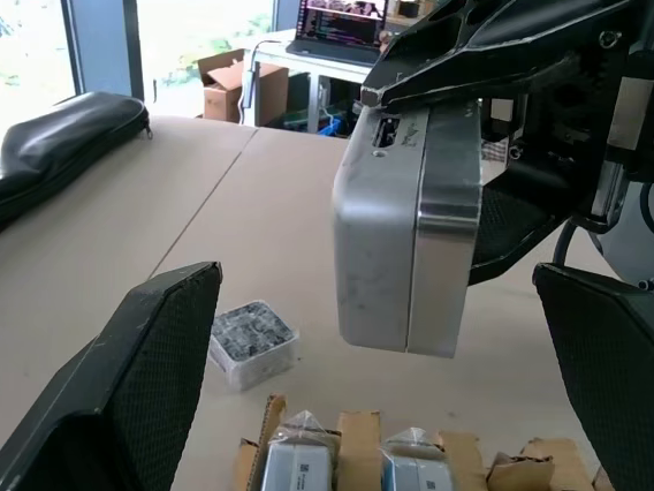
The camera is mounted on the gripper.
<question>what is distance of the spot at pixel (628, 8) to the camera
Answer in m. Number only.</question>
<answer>0.103</answer>
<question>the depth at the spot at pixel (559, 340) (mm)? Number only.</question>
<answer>90</answer>
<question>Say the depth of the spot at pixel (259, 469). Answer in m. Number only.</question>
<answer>0.170</answer>
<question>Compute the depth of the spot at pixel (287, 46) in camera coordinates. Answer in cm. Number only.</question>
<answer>138.5</answer>
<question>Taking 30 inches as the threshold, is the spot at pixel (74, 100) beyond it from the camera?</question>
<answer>no</answer>
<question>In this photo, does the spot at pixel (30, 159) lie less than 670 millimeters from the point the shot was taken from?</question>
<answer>yes</answer>
